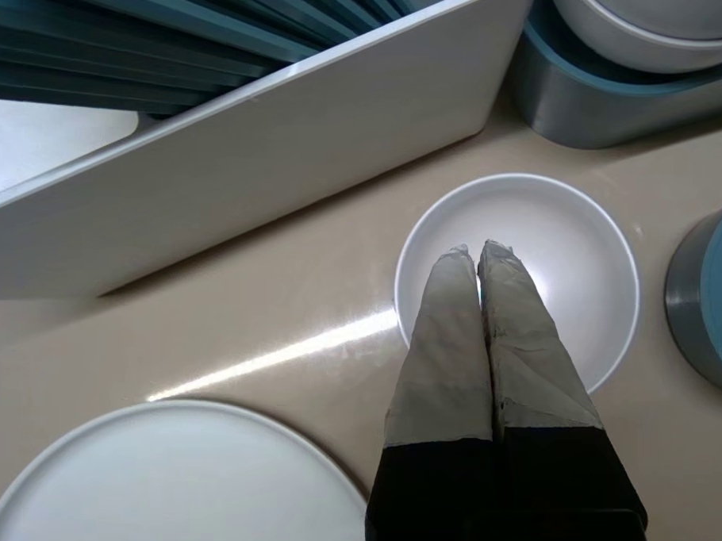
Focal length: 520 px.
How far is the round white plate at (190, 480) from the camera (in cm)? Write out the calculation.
Physical size ≈ 19.3 cm
Endpoints: (8, 488), (345, 474)
Apparent size = √((345 - 8)² + (488 - 474)²) = 337 px
Depth = focal length × physical size / apparent size = 520 × 19.3 / 337 = 29.8 cm
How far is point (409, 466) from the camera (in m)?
0.08
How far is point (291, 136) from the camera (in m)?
0.21
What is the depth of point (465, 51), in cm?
20.7
